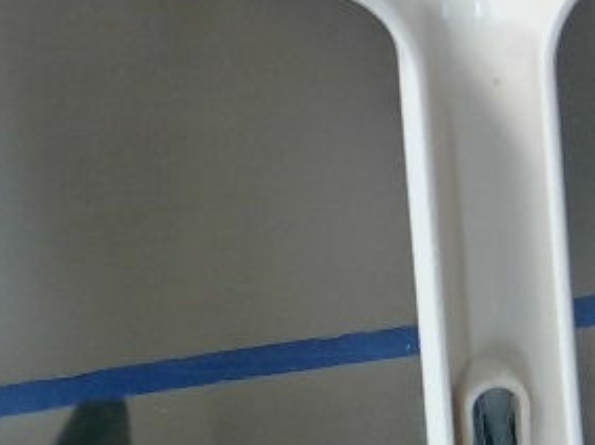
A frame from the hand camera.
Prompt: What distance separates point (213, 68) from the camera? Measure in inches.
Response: 9.8

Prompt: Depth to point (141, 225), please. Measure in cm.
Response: 26.0

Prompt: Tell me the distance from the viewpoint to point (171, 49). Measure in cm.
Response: 24.7

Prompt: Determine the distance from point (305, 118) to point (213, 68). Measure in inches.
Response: 1.1

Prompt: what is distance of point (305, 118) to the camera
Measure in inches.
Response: 10.0

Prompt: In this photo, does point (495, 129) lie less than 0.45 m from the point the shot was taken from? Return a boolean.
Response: True

